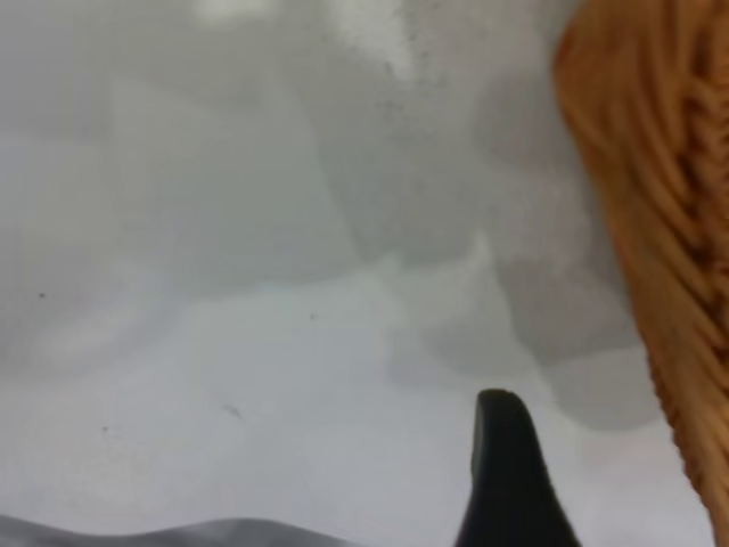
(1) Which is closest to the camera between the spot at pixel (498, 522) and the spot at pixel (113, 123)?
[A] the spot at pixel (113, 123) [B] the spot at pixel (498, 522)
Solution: B
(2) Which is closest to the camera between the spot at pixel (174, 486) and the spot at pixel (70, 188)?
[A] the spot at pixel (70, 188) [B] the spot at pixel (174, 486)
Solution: A
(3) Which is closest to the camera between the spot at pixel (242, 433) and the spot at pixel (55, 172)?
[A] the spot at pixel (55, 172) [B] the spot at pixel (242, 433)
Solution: A
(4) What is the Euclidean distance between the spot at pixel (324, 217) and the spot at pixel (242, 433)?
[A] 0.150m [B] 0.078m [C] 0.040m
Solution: B
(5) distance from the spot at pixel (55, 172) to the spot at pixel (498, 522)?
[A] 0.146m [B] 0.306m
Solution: A
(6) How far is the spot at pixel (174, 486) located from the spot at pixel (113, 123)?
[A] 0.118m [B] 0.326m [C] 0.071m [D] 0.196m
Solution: A
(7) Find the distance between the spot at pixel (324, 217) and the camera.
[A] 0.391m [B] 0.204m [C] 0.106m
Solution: B
